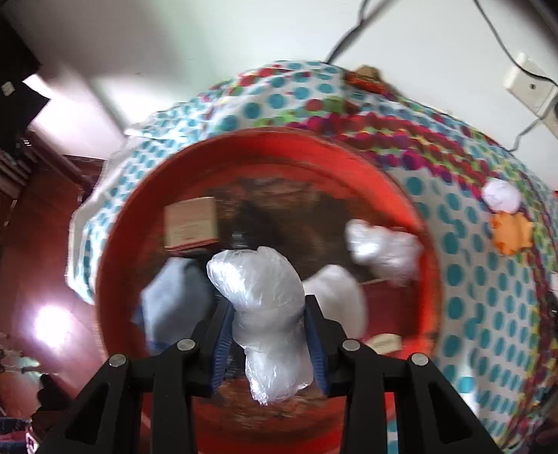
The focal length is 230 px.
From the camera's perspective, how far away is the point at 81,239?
381 millimetres

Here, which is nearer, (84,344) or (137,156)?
(137,156)

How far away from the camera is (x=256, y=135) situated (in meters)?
0.236

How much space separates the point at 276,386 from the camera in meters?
0.090

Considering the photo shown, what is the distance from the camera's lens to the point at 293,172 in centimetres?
25.3

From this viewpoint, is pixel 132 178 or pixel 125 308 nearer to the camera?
pixel 125 308

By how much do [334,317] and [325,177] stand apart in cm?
15.2

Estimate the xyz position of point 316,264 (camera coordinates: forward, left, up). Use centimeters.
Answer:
(21.4, -3.5, -3.5)

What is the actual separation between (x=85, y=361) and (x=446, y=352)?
128.7cm

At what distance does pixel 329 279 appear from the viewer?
0.552 feet

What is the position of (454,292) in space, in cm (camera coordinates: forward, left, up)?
(19.2, -19.1, -6.7)

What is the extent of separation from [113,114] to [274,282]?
2.795 feet

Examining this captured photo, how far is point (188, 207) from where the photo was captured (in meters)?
0.192

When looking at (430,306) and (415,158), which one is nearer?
(430,306)

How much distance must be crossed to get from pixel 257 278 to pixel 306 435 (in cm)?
17.6

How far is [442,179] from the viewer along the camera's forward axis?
24.6 cm

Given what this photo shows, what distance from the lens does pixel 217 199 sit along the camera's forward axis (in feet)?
0.803

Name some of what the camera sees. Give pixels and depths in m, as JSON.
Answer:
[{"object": "small cardboard box", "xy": [190, 223], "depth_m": 0.186}, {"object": "red basin", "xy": [416, 221], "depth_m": 0.187}, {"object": "blue-grey cloth", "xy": [173, 299], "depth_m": 0.168}]
